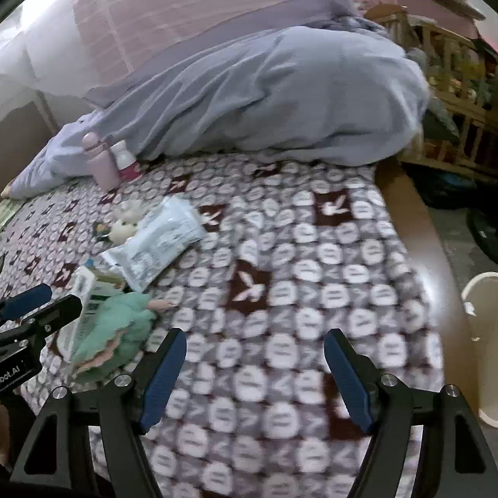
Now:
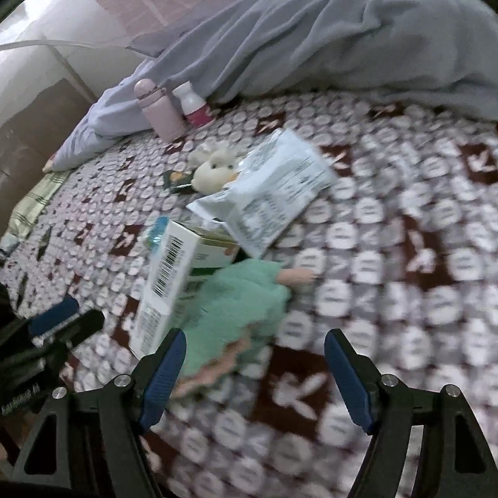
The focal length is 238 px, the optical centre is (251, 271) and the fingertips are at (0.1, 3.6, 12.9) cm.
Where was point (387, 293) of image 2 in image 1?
[214, 315]
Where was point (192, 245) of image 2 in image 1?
[91, 281]
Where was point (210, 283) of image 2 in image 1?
[102, 305]
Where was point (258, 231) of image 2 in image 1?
[140, 274]
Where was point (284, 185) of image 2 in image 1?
[161, 241]
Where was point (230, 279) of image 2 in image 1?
[113, 303]
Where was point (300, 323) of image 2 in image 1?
[160, 336]
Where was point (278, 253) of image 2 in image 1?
[157, 289]
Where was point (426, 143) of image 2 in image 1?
[287, 197]
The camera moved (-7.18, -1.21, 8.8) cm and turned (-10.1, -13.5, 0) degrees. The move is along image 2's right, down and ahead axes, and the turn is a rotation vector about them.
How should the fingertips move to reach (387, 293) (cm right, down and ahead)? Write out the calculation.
In image 1: (214, 315)
Lens distortion: too large to triangulate
Depth ≈ 13.9 cm
Right of the camera ≈ 9.0 cm
Down from the camera ≈ 1.5 cm
From the fingertips = (right, down, depth) - fingertips = (9.0, 1.5, 13.9) - (0.1, 3.6, 12.9) = (8.9, -2.1, 1.0) cm
Between the fingers? no
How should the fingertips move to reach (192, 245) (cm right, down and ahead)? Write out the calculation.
In image 1: (91, 281)
Lens distortion: too large to triangulate
Depth ≈ 12.9 cm
Right of the camera = (x - centre x) · depth / focal length = (192 - 251) · 12.9 / 238 = -3.2 cm
Down from the camera = (y - centre y) · depth / focal length = (245 - 271) · 12.9 / 238 = -1.4 cm
From the fingertips = (right, down, depth) - fingertips = (-3.2, -1.4, 12.9) - (0.1, 3.6, 12.9) = (-3.3, -5.0, 0.0) cm
Between the fingers? no
